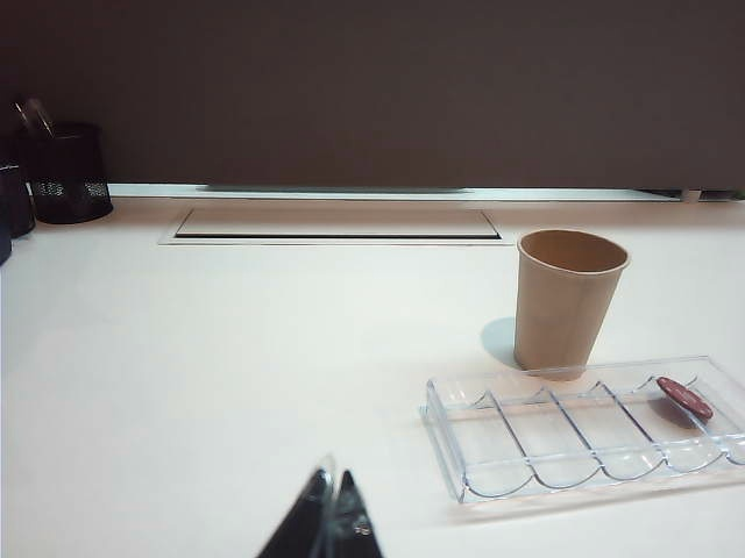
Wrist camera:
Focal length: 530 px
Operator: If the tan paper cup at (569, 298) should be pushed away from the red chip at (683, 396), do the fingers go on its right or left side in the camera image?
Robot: Right
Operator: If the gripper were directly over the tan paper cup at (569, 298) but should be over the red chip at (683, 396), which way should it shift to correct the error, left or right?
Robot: Right
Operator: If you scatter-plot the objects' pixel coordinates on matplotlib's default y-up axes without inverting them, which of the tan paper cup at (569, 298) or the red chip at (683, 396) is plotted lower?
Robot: The tan paper cup
